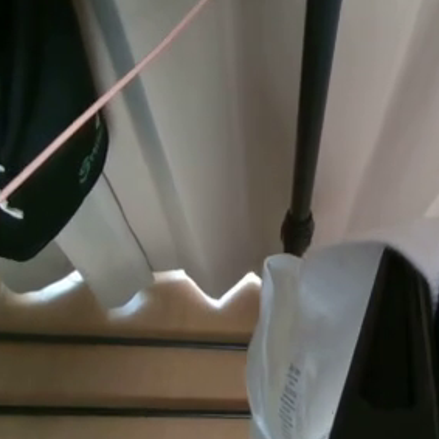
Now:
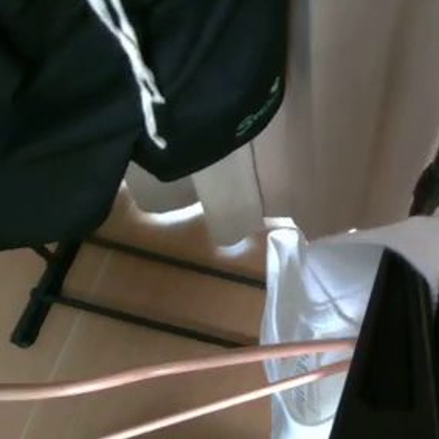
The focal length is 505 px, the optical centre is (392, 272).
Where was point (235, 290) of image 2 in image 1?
[140, 354]
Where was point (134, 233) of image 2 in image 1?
[9, 318]
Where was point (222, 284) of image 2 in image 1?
[123, 351]
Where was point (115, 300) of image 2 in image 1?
[0, 394]
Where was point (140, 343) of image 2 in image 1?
[38, 436]
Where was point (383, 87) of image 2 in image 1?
[242, 128]
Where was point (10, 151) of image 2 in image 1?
out of view
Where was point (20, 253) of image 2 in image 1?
out of view
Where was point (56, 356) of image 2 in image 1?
out of view
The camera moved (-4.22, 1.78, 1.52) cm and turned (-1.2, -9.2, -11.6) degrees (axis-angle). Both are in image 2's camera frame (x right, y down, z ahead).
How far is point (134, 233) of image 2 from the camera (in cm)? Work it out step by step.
Same point in image 1: (9, 318)
Lens distortion: too large to triangulate
Depth ≈ 131.6 cm
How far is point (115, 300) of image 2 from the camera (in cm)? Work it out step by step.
Same point in image 1: (0, 394)
Lens distortion: too large to triangulate
Depth ≈ 125.0 cm
